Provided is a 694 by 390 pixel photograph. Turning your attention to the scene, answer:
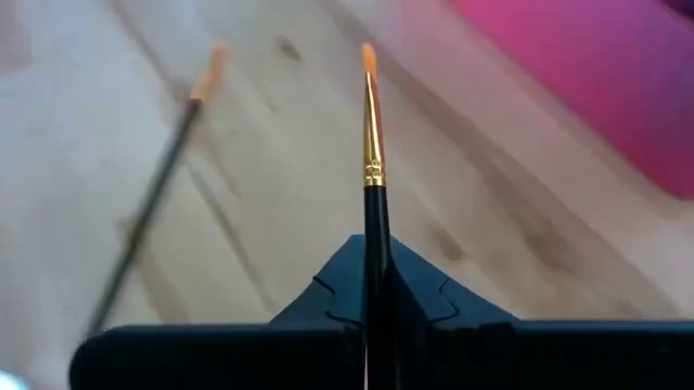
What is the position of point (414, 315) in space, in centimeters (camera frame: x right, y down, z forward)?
(1.4, 2.4, 6.9)

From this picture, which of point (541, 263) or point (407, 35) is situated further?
point (407, 35)

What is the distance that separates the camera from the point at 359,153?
0.604ft

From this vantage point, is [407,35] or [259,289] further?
[407,35]

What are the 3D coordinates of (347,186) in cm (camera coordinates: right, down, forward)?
(0.1, -0.2, 17.7)

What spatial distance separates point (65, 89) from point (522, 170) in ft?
0.855

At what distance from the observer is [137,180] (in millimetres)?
182

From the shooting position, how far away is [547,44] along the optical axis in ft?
0.677

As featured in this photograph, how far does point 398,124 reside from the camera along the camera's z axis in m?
0.190

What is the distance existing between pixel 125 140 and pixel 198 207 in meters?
0.062

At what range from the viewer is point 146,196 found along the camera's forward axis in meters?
0.179

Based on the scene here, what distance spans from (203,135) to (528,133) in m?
0.174

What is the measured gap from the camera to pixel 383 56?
0.681 feet

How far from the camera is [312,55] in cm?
20.9

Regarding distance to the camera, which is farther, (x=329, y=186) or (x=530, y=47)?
(x=530, y=47)

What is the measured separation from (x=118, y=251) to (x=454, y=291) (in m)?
0.164

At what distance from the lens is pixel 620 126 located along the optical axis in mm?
183

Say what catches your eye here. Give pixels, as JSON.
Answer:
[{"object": "paintbrush", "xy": [371, 141]}]
